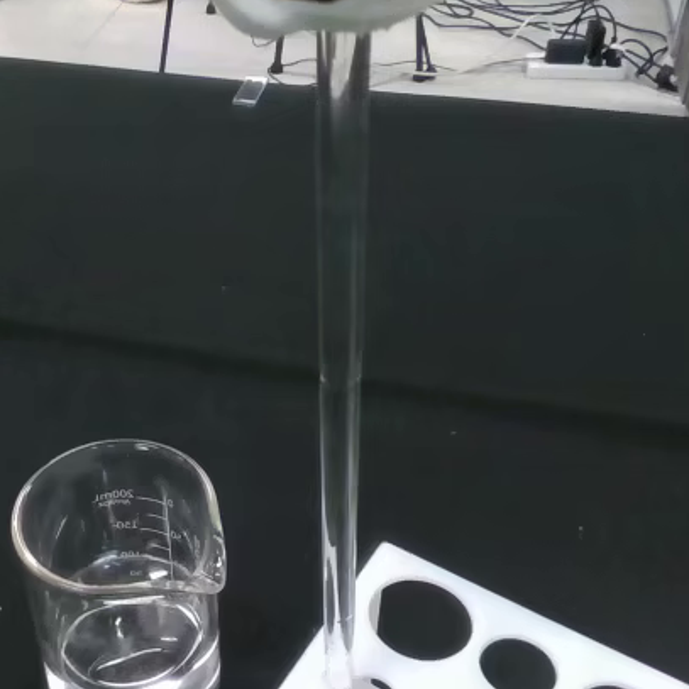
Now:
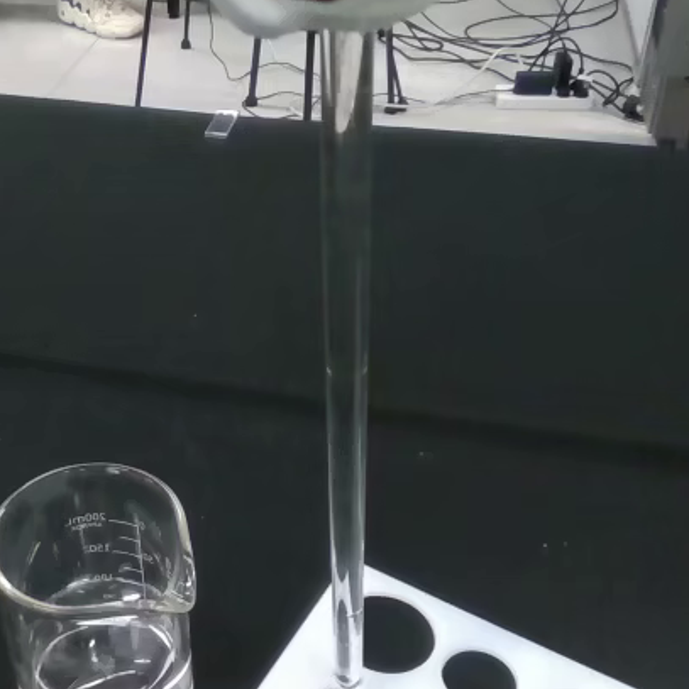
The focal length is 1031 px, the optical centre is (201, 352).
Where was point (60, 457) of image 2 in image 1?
[87, 432]
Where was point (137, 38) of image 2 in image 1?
[162, 1]
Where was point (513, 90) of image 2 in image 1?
[544, 59]
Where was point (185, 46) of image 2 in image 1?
[210, 11]
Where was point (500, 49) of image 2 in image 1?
[531, 17]
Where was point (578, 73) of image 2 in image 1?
[610, 42]
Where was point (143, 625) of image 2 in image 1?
[170, 604]
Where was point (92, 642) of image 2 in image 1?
[118, 620]
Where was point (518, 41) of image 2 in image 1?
[550, 8]
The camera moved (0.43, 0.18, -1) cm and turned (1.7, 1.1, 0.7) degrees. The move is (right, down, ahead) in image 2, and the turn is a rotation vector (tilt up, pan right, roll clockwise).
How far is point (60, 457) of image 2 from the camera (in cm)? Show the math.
In image 1: (87, 432)
Lens distortion: small
With the camera's turn undone = (87, 432) rotated by (-1.7, -1.1, -0.7) degrees = (68, 465)
Parallax in x = 68 - 60 = 8 px, too small to triangulate
Depth by eye ≈ 51.8 cm
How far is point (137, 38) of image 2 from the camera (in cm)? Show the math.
In image 1: (162, 1)
Lens distortion: small
With the camera's turn undone = (162, 1) rotated by (-1.7, -1.1, -0.7) degrees = (139, 35)
Parallax in y = 35 - 38 = -3 px, too small to triangulate
Depth by eye ≈ 297.6 cm
